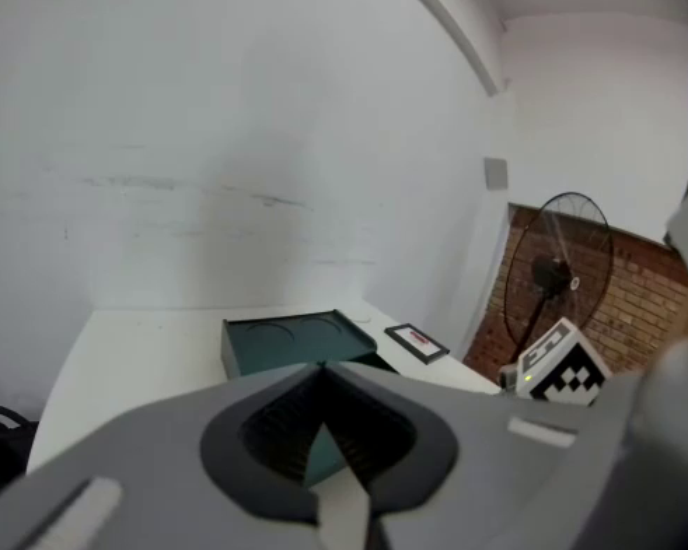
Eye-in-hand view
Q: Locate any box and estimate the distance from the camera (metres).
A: [283, 339], 0.336 meters
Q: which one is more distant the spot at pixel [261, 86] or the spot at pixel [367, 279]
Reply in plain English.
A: Farther: the spot at pixel [367, 279]
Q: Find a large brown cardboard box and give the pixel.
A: The camera can't see the large brown cardboard box from here.
